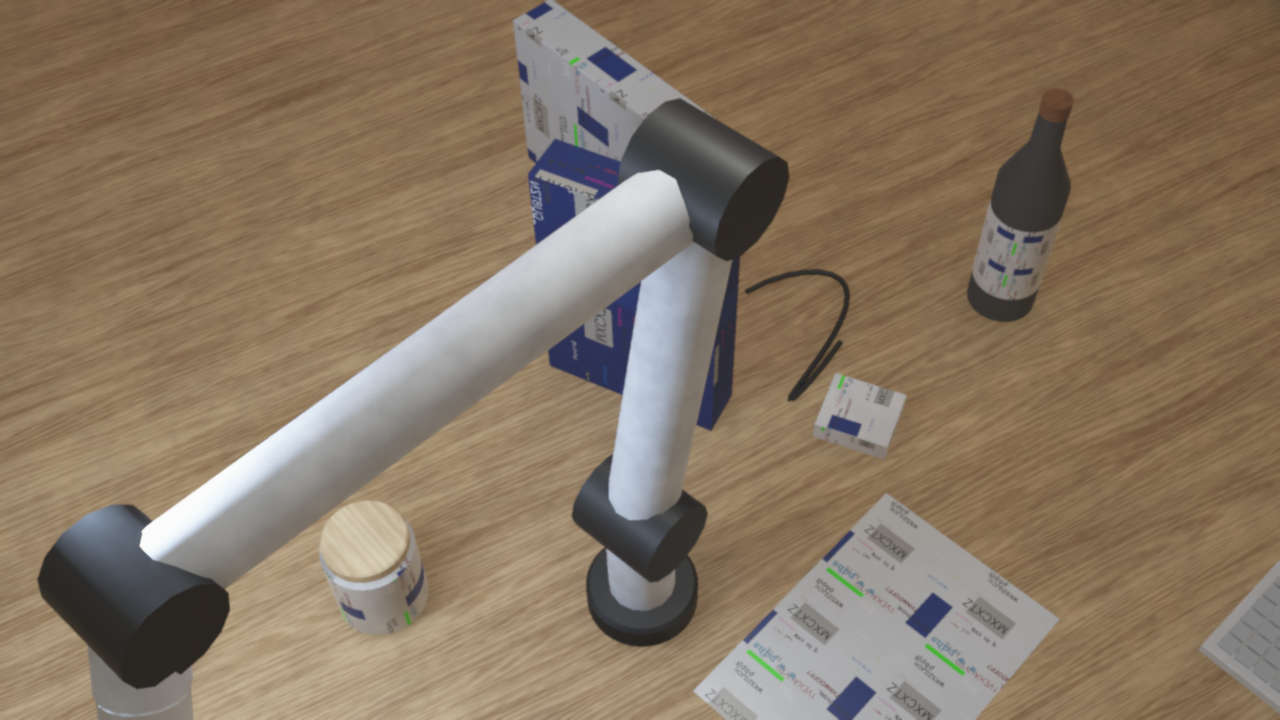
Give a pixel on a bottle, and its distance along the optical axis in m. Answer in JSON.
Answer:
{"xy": [1023, 218], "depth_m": 1.459}

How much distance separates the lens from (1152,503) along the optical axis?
144.8 centimetres

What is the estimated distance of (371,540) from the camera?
1302 mm

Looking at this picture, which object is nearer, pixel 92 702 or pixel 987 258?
pixel 92 702

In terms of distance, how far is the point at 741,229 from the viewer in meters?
0.993

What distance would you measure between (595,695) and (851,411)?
405 millimetres

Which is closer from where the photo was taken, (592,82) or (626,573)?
(626,573)

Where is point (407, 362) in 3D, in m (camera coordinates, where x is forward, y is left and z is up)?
(0.939, 0.154, -0.002)

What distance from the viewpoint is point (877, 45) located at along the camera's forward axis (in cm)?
187.6

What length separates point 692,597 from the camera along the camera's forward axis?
1.355 m

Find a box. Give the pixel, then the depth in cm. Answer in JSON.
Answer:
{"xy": [859, 416], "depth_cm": 148.9}

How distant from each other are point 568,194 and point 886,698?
55.7cm

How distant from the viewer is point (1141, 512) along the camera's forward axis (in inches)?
56.77

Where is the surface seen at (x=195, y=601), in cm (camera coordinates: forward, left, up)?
(90.2, 28.3, -15.4)

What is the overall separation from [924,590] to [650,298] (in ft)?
1.667

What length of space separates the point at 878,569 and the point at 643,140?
60.3cm

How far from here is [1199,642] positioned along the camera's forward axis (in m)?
1.355

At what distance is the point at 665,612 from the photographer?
134.5cm

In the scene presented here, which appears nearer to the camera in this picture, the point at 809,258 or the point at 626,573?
the point at 626,573
